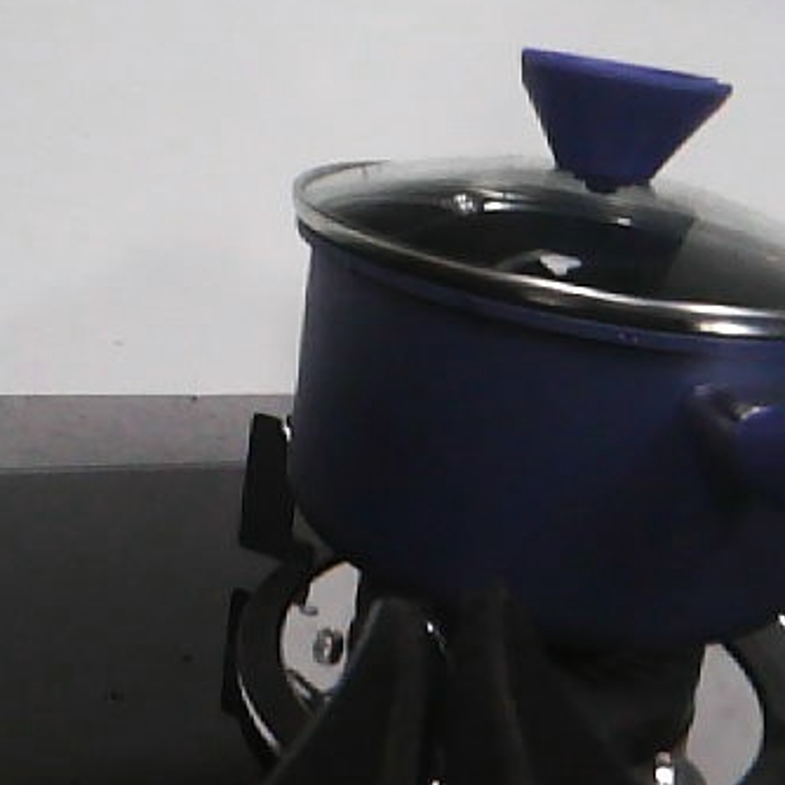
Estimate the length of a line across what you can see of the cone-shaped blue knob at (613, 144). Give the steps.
True size ≈ 3.6 cm
Opposite edges: (606, 189), (627, 64)
Size in the image = sqrt((627 - 606)^2 + (189 - 64)^2) = 127 px
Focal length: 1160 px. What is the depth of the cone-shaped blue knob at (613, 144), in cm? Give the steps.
Distance = focal length * true size / size in the image = 1160 * 3.6 / 127 = 32.9 cm
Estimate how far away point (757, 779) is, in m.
0.332
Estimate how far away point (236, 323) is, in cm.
56.9
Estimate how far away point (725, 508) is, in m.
0.281
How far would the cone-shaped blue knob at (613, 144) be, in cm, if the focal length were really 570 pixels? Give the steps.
Distance = focal length * true size / size in the image = 570 * 3.6 / 127 = 16.2 cm
